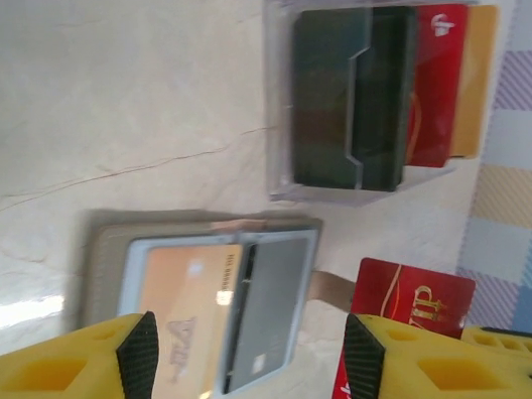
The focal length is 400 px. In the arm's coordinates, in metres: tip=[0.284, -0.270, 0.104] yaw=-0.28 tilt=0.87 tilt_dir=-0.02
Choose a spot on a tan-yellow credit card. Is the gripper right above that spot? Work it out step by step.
Tan-yellow credit card: at (189, 280)
Where the gripper would land: (78, 244)
Offset right in the picture ~ 0.042 m
Offset up in the picture ~ -0.028 m
Picture right, in the arm's axes = (cos(yaw), sin(yaw)) = (cos(-0.28), sin(-0.28)) = (0.961, -0.276)
Picture up, in the arm's axes = (-sin(yaw), cos(yaw)) = (0.276, 0.961)
Move = offset right * picture right + offset up * picture up = 0.042 * (0.961, -0.276) + (-0.028) * (0.276, 0.961) = (0.033, -0.038) m
Target = tip + move = (0.284, -0.270) + (0.033, -0.038) = (0.317, -0.308) m
Length of the move = sqrt(0.033**2 + (-0.038)**2) = 0.050 m
Lined up (within 0.02 m)? 0.050 >= 0.02, so no
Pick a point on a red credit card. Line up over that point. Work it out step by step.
Red credit card: at (442, 22)
Where the gripper would land: (78, 244)
Offset right in the picture ~ 0.169 m
Offset up in the picture ~ 0.088 m
Picture right, in the arm's axes = (cos(yaw), sin(yaw)) = (cos(-0.28), sin(-0.28)) = (0.961, -0.276)
Picture up, in the arm's axes = (-sin(yaw), cos(yaw)) = (0.276, 0.961)
Move = offset right * picture right + offset up * picture up = 0.169 * (0.961, -0.276) + 0.088 * (0.276, 0.961) = (0.187, 0.038) m
Target = tip + move = (0.284, -0.270) + (0.187, 0.038) = (0.471, -0.232) m
Length of the move = sqrt(0.187**2 + 0.038**2) = 0.191 m
Already lined up (within 0.02 m)? 0.191 >= 0.02, so no
